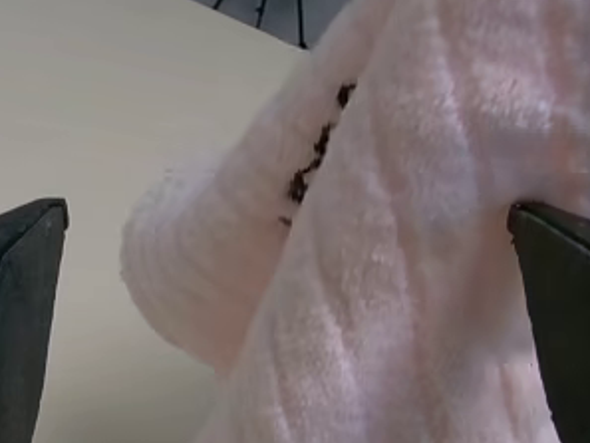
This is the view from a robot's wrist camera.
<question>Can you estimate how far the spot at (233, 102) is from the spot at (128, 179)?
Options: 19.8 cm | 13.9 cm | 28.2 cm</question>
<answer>19.8 cm</answer>
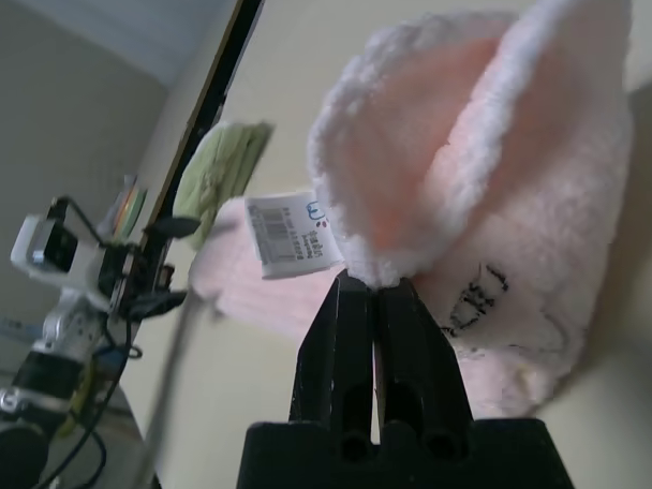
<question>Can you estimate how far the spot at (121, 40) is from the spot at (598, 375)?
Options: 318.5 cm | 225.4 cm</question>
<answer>225.4 cm</answer>
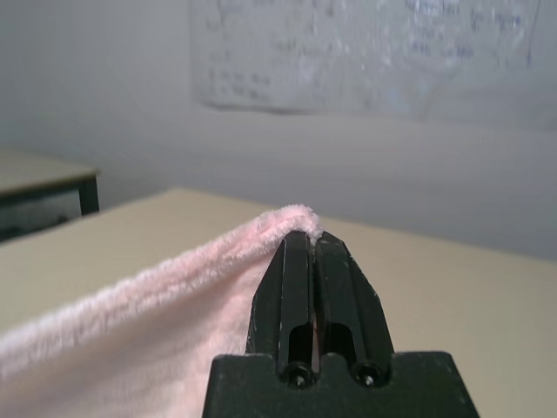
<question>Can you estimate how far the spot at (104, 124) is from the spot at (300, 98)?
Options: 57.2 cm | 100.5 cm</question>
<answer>100.5 cm</answer>
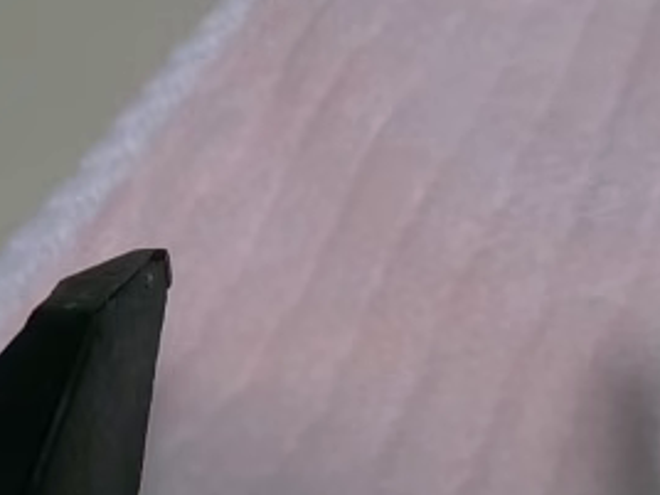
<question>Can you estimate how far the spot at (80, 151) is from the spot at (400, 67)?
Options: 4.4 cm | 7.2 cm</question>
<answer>7.2 cm</answer>
